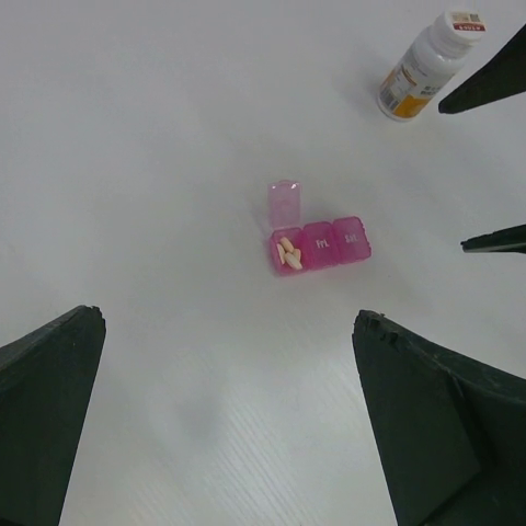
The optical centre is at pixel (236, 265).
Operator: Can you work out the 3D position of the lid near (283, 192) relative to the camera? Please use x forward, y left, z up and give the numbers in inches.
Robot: (13.9, -1.5, 2.4)
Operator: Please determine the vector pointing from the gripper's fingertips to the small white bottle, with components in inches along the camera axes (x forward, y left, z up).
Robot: (8.9, -7.1, 8.0)
